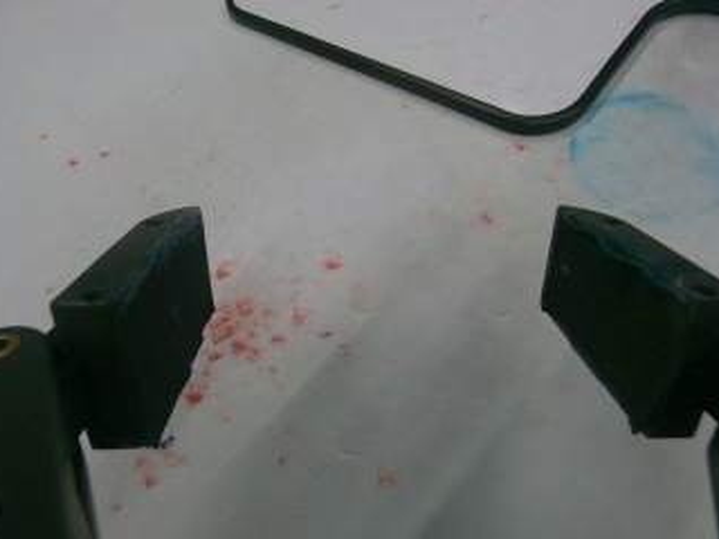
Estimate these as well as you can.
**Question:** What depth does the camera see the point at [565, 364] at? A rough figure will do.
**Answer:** 12cm

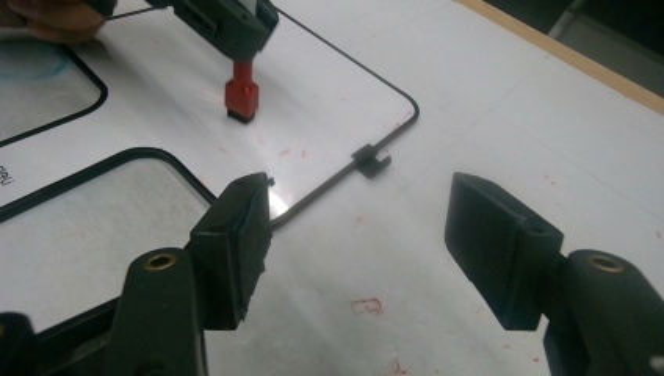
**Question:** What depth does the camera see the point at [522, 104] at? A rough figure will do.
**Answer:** 28cm

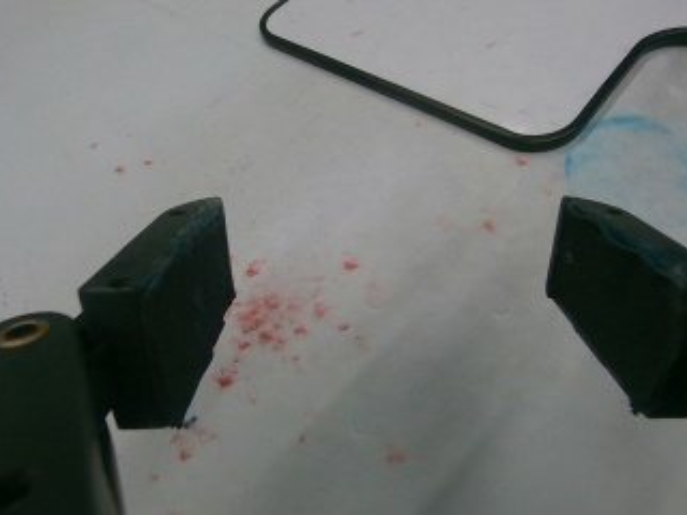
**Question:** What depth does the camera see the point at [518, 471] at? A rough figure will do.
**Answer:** 11cm

